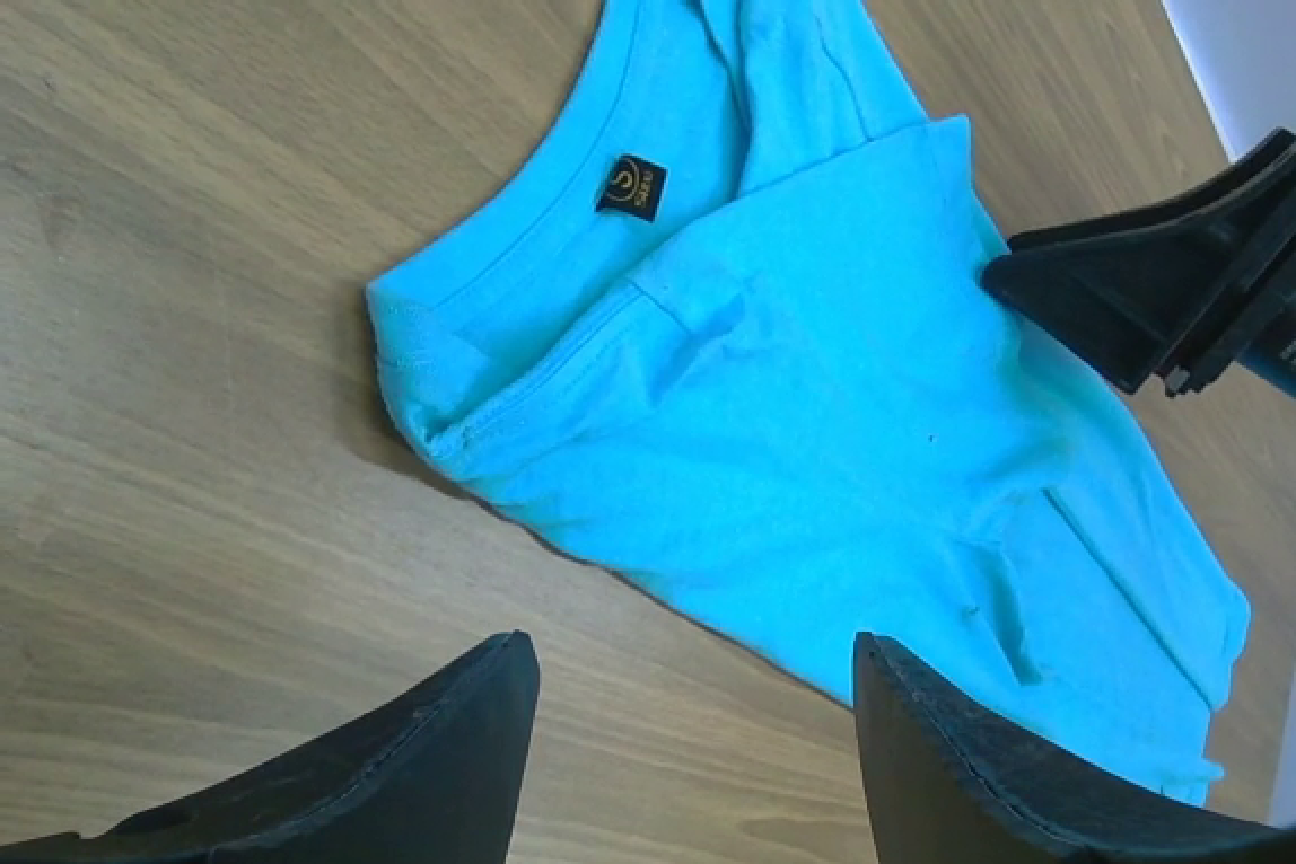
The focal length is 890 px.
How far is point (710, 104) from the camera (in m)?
0.283
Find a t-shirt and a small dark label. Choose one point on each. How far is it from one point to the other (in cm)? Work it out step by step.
T-shirt: at (714, 355), depth ≈ 27.8 cm
Small dark label: at (635, 181), depth ≈ 25.7 cm
Gap across the image ≈ 5.2 cm
Depth gap = 27.8 − 25.7 = 2.1 cm
Total distance = √(gap across the image² + depth gap²) = √(5.2² + 2.1²) = 5.6 cm
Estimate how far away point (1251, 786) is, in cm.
74.7
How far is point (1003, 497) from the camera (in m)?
0.394
